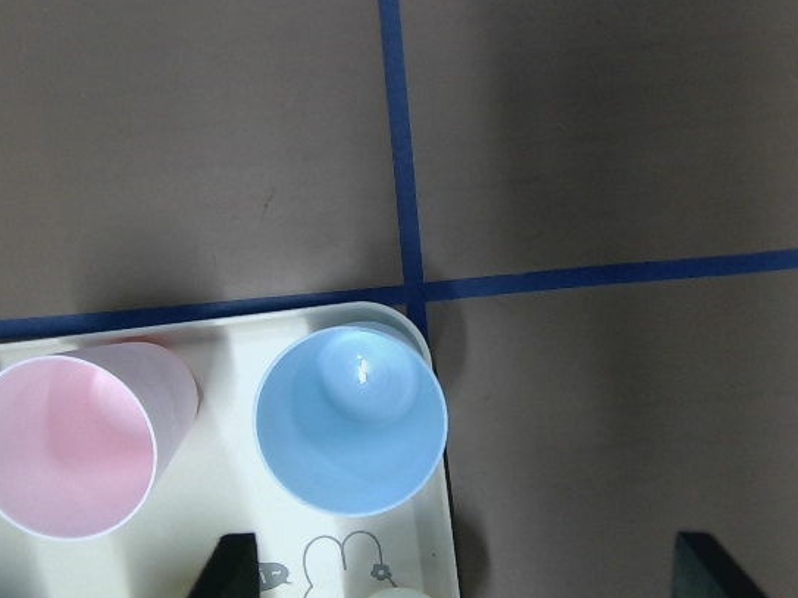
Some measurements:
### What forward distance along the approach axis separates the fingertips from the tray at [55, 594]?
Approximately 18 centimetres

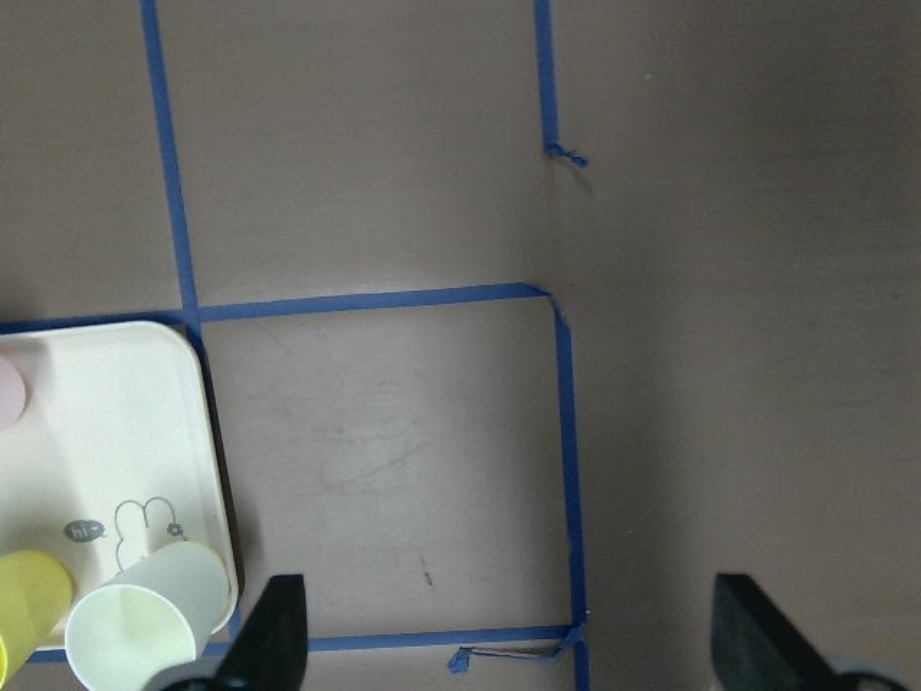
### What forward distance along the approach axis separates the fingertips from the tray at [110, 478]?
Approximately 25 centimetres

